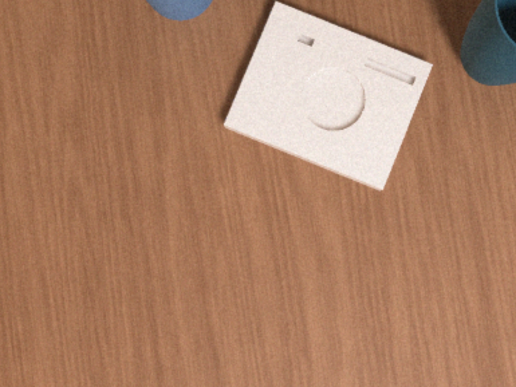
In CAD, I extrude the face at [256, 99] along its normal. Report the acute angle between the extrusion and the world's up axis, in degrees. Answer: About 0 deg.
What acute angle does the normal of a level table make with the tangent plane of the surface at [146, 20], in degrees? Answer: About 90 deg.
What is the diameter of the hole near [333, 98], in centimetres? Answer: About 4.3 cm.
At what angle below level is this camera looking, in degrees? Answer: About 86 deg.
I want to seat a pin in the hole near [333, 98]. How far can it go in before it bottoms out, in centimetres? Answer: About 0.4 cm.
